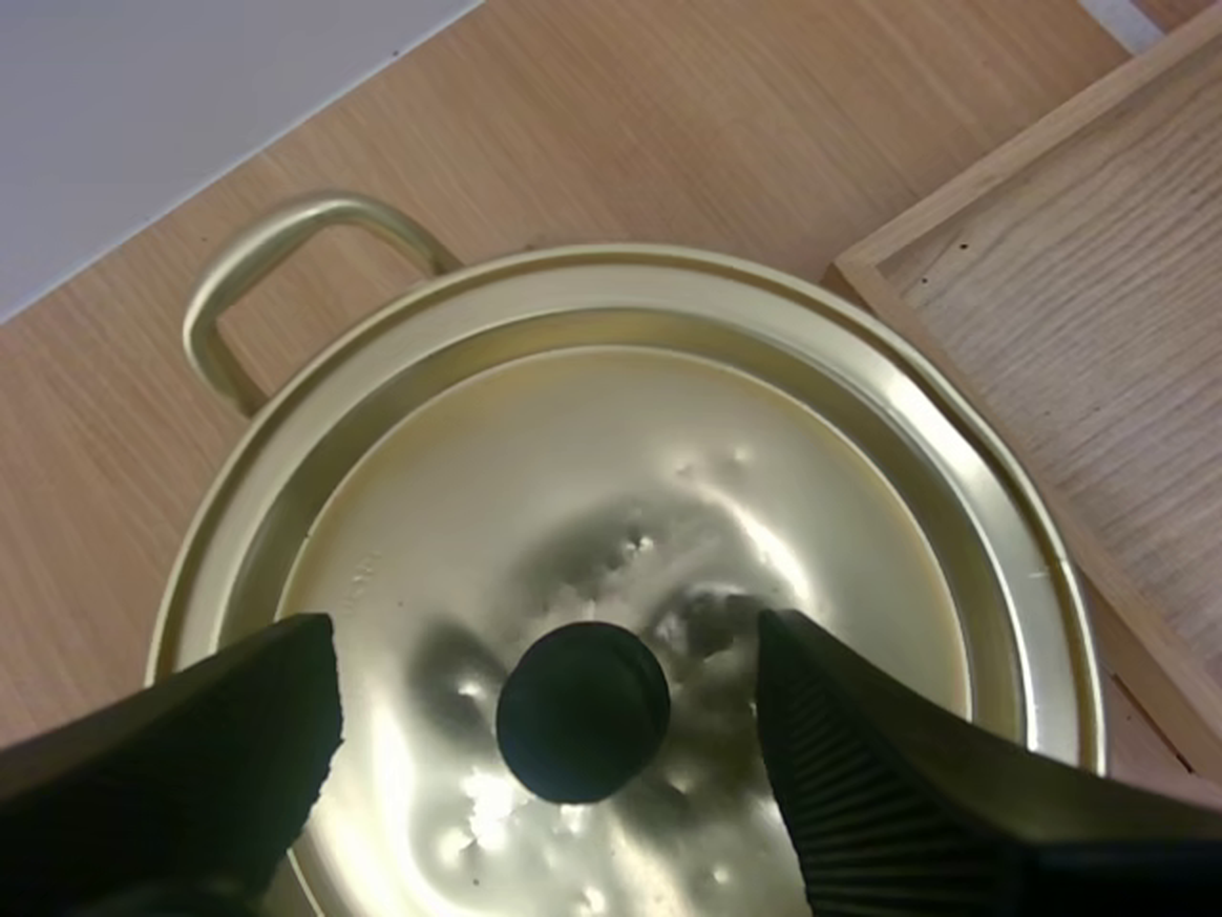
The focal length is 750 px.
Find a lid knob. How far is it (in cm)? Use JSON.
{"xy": [583, 713], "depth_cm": 10.9}
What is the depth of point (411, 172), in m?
0.239
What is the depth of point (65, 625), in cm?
22.0
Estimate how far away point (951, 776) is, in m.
0.063
